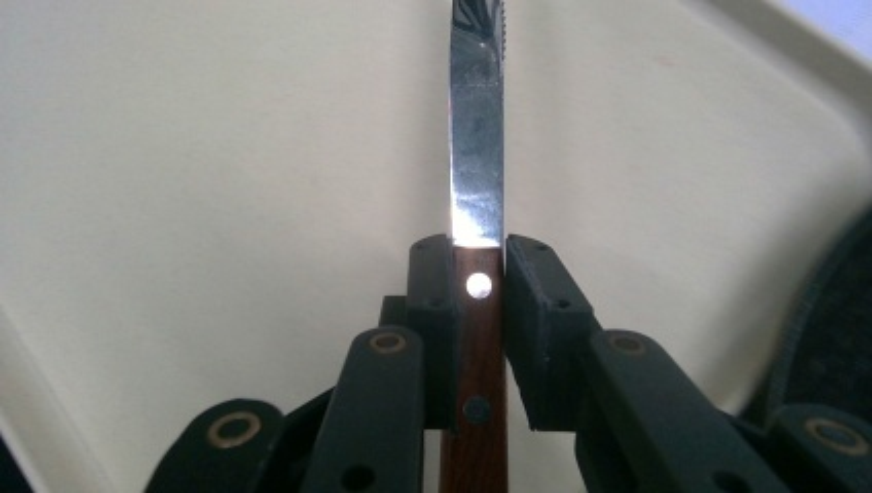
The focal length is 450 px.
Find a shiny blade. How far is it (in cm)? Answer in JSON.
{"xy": [486, 204], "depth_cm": 9.5}
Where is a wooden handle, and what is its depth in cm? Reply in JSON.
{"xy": [474, 446], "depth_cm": 8.6}
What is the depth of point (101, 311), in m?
0.15
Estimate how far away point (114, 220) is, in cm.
16.1
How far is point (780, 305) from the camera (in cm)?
13.3
